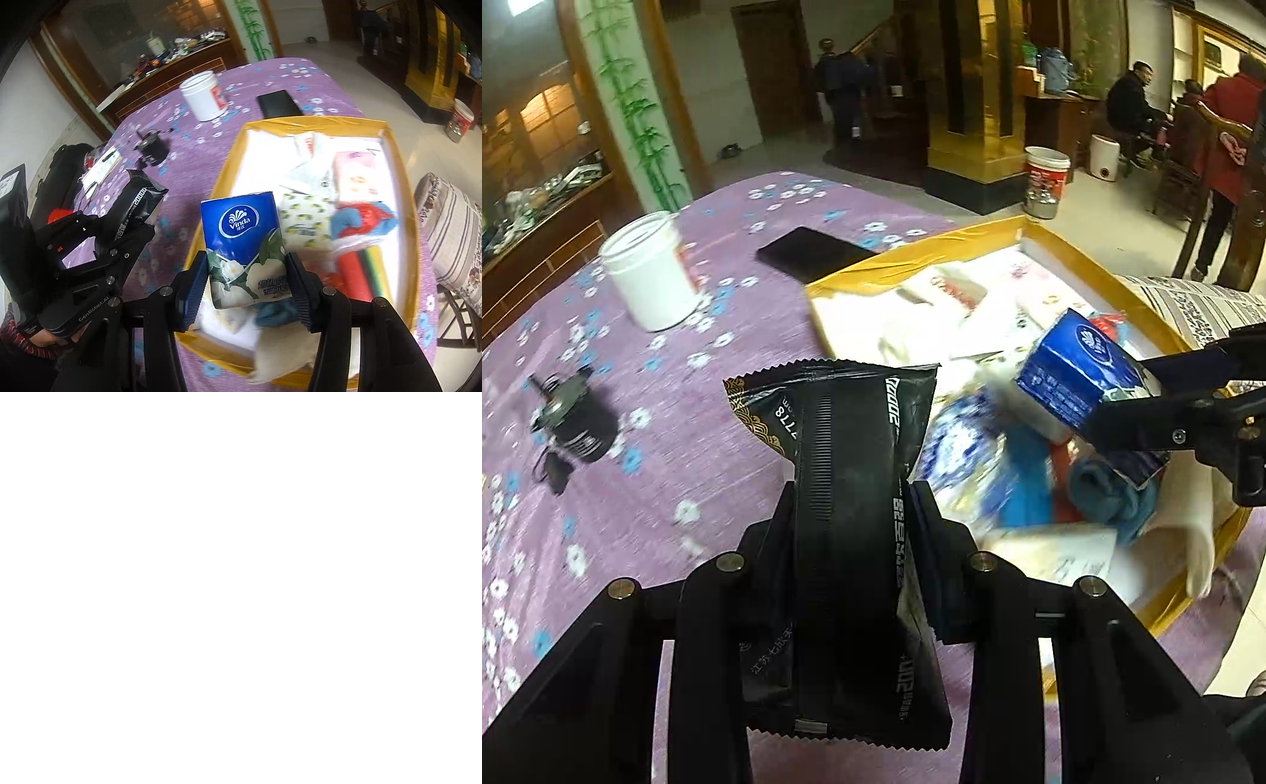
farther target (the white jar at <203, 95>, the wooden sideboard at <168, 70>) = The wooden sideboard.
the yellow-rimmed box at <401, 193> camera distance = 16 centimeters.
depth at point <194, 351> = 14 centimeters.
